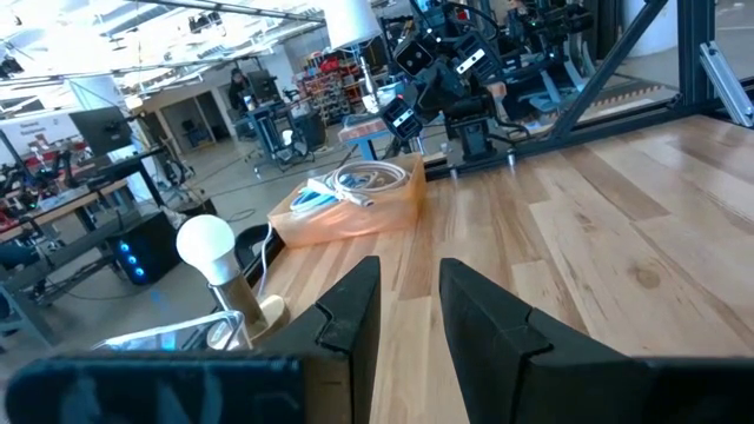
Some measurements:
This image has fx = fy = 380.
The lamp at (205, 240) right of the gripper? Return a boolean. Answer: False
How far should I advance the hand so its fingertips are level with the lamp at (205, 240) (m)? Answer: 0.277
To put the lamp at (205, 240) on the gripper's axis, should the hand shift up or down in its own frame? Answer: down
